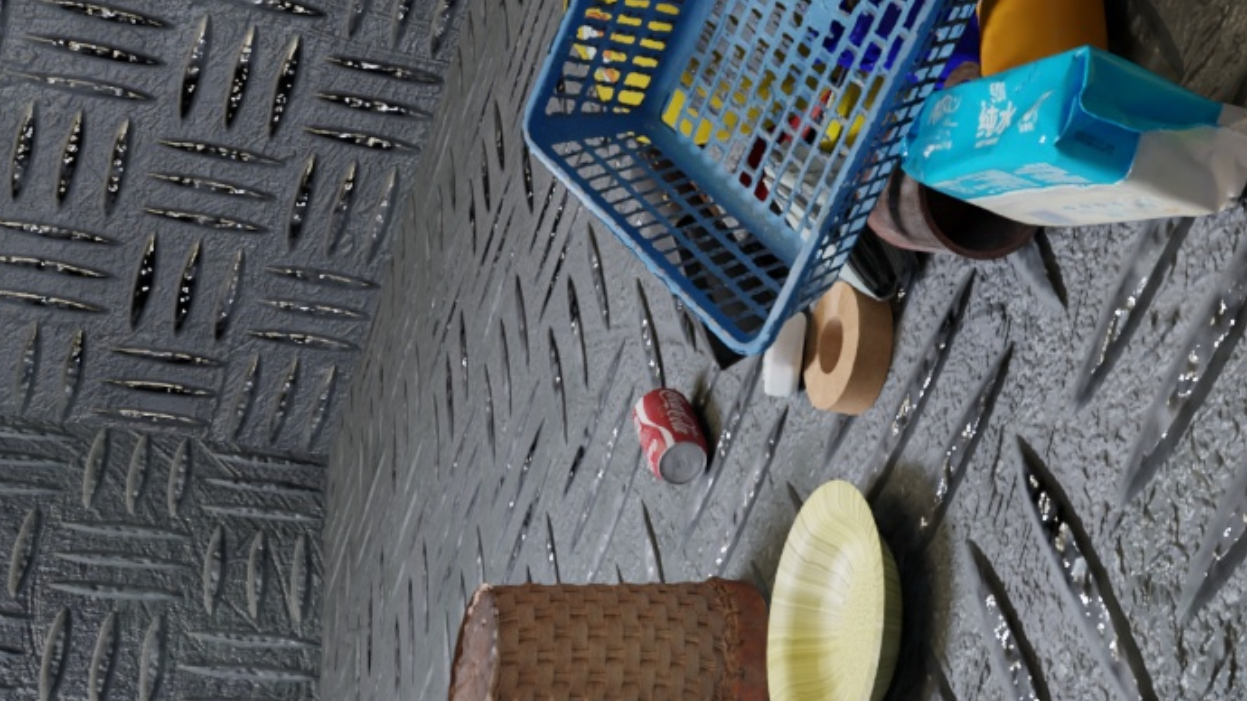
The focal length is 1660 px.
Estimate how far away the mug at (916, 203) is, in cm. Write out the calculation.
Endpoints: (967, 61), (967, 259)
True size: about 12.6 cm
Apparent size = 259 - 61 = 198 px
Depth = focal length * true size / apparent size = 1660 * 12.6 / 198 = 105.6 cm
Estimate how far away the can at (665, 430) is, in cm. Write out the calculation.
Endpoints: (655, 388), (687, 484)
True size: about 9.0 cm
Apparent size = sqrt((687 - 655)^2 + (484 - 388)^2) = 101 px
Depth = focal length * true size / apparent size = 1660 * 9.0 / 101 = 147.9 cm
